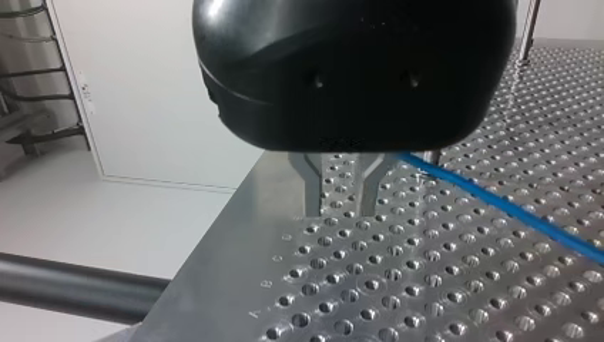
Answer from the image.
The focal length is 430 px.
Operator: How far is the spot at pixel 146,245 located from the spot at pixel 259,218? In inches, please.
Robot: They're about 45.4 in apart.
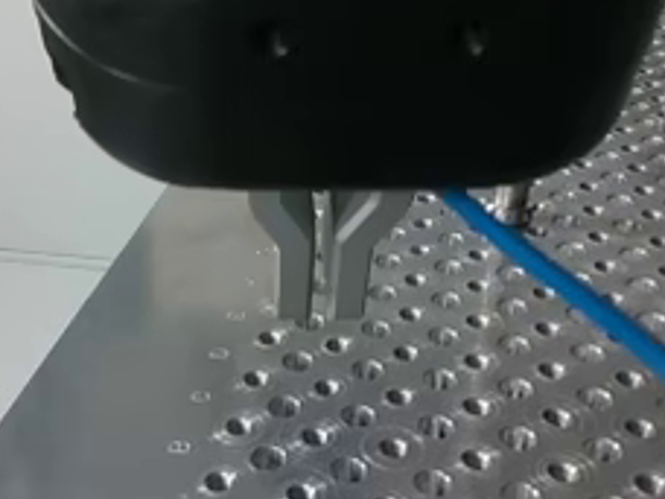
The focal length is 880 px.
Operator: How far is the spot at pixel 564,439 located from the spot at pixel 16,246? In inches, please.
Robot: They're about 57.5 in apart.
